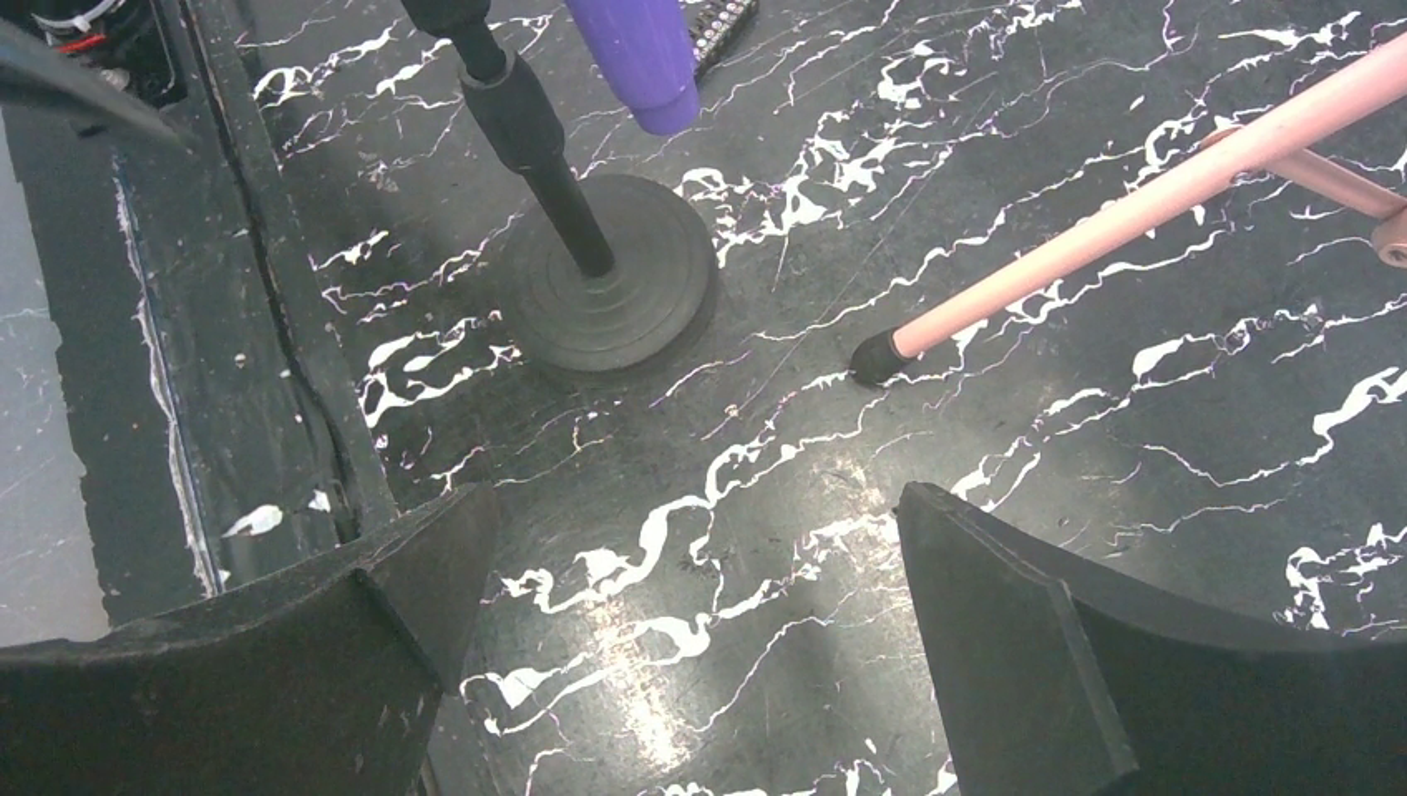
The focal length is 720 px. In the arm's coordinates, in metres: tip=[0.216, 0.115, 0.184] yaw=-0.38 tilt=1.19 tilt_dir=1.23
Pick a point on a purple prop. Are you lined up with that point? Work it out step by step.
Purple prop: at (666, 95)
Spot straight below the gripper: (741, 572)
Offset right in the image ≈ -0.013 m
Offset up in the image ≈ 0.141 m
Image right, in the arm's axes = (cos(yaw), sin(yaw)) = (cos(-0.38), sin(-0.38)) = (0.929, -0.371)
Image up, in the arm's axes = (-sin(yaw), cos(yaw)) = (0.371, 0.929)
Move = offset right × image right + offset up × image up = -0.013 × (0.929, -0.371) + 0.141 × (0.371, 0.929) = (0.040, 0.136) m
Goal = tip + move = (0.216, 0.115) + (0.040, 0.136) = (0.256, 0.251) m
Length of the move = √(0.040² + 0.136²) = 0.142 m
Lined up (within 0.02 m)? 0.142 ≥ 0.02, so no
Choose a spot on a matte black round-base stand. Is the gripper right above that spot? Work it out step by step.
Matte black round-base stand: at (608, 286)
Spot straight below the gripper: (741, 572)
Offset right in the image ≈ -0.061 m
Offset up in the image ≈ 0.138 m
Image right, in the arm's axes = (cos(yaw), sin(yaw)) = (cos(-0.38), sin(-0.38)) = (0.929, -0.371)
Image up, in the arm's axes = (-sin(yaw), cos(yaw)) = (0.371, 0.929)
Move = offset right × image right + offset up × image up = -0.061 × (0.929, -0.371) + 0.138 × (0.371, 0.929) = (-0.005, 0.151) m
Goal = tip + move = (0.216, 0.115) + (-0.005, 0.151) = (0.211, 0.266) m
Length of the move = √((-0.005)² + 0.151²) = 0.151 m
Lined up (within 0.02 m)? 0.151 ≥ 0.02, so no
